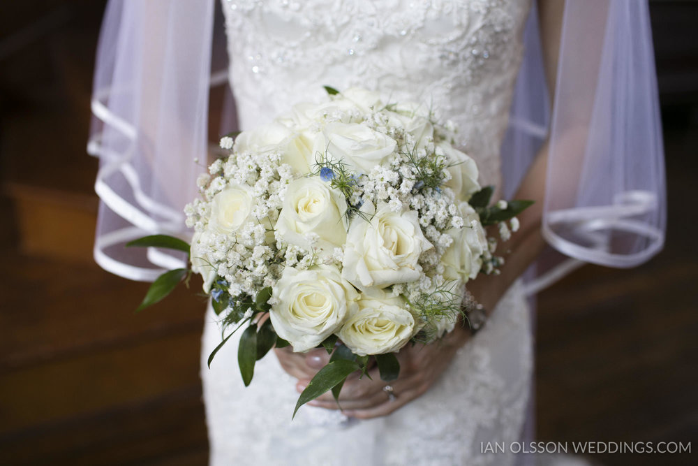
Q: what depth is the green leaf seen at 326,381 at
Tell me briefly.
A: Approximately 77.0 cm.
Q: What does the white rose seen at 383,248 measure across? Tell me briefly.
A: Somewhere near 7.1 cm.
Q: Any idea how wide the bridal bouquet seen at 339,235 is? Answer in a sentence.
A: I'd say 34.0 cm.
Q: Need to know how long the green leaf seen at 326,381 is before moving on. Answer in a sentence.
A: I'd guess 7.2 cm.
